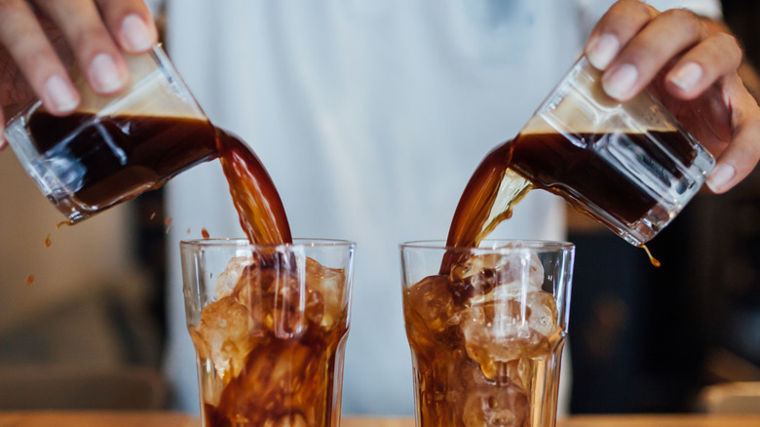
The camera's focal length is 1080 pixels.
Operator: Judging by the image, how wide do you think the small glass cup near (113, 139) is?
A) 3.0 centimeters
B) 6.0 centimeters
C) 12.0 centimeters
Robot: B
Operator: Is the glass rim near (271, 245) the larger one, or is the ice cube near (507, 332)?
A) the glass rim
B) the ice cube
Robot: A
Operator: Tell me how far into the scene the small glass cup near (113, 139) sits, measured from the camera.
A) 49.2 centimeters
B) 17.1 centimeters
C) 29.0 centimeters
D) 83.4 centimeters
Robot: A
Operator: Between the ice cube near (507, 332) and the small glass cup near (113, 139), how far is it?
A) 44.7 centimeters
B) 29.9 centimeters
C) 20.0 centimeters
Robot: C
